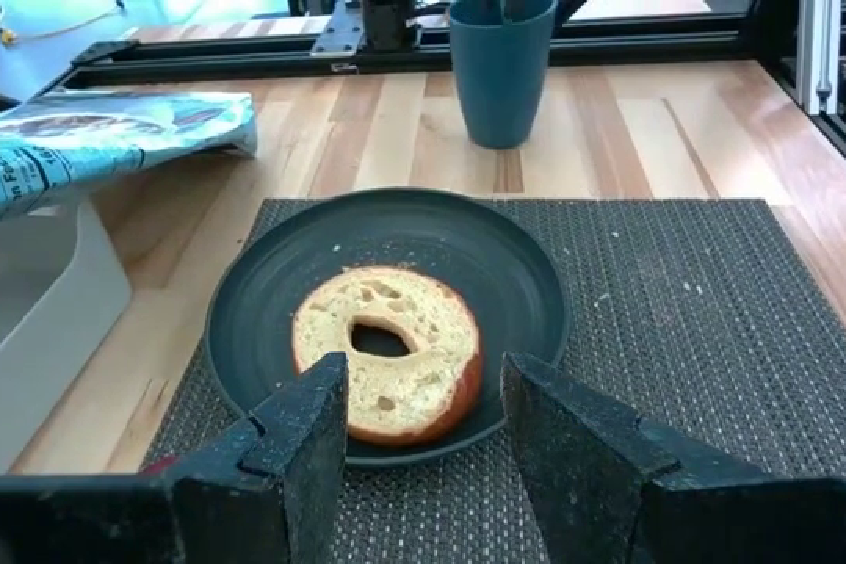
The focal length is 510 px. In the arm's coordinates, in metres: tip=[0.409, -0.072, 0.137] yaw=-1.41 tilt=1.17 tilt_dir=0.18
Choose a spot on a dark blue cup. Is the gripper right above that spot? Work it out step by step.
Dark blue cup: pixel (502, 69)
Where the gripper would land: below the picture
Gap right in the picture ≈ 0.077 m
Gap up in the picture ≈ 0.312 m
Picture right, in the arm's axes = (cos(yaw), sin(yaw)) = (cos(-1.41), sin(-1.41)) = (0.160, -0.987)
Picture up, in the arm's axes = (-sin(yaw), cos(yaw)) = (0.987, 0.160)
Move = gap right × picture right + gap up × picture up = 0.077 × (0.160, -0.987) + 0.312 × (0.987, 0.160) = (0.320, -0.026) m
New position = tip + move = (0.409, -0.072) + (0.320, -0.026) = (0.729, -0.098) m
Length of the move = √(0.320² + (-0.026)²) = 0.321 m
Lined up (within 0.02 m)? 0.321 ≥ 0.02, so no
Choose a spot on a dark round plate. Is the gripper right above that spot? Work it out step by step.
Dark round plate: pixel (531, 290)
Where the gripper would land: below the picture
Gap right in the picture ≈ 0.070 m
Gap up in the picture ≈ 0.146 m
Picture right, in the arm's axes = (cos(yaw), sin(yaw)) = (cos(-1.41), sin(-1.41)) = (0.160, -0.987)
Picture up, in the arm's axes = (-sin(yaw), cos(yaw)) = (0.987, 0.160)
Move = gap right × picture right + gap up × picture up = 0.070 × (0.160, -0.987) + 0.146 × (0.987, 0.160) = (0.155, -0.046) m
New position = tip + move = (0.409, -0.072) + (0.155, -0.046) = (0.564, -0.118) m
Length of the move = √(0.155² + (-0.046)²) = 0.162 m
Lined up (within 0.02 m)? 0.162 ≥ 0.02, so no
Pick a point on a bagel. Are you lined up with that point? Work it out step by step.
Bagel: pixel (387, 348)
Where the gripper would land: below the picture
Gap right in the picture ≈ -0.014 m
Gap up in the picture ≈ 0.115 m
Picture right, in the arm's axes = (cos(yaw), sin(yaw)) = (cos(-1.41), sin(-1.41)) = (0.160, -0.987)
Picture up, in the arm's axes = (-sin(yaw), cos(yaw)) = (0.987, 0.160)
Move = gap right × picture right + gap up × picture up = -0.014 × (0.160, -0.987) + 0.115 × (0.987, 0.160) = (0.111, 0.032) m
New position = tip + move = (0.409, -0.072) + (0.111, 0.032) = (0.520, -0.040) m
Length of the move = √(0.111² + 0.032²) = 0.116 m
Lined up (within 0.02 m)? 0.116 ≥ 0.02, so no
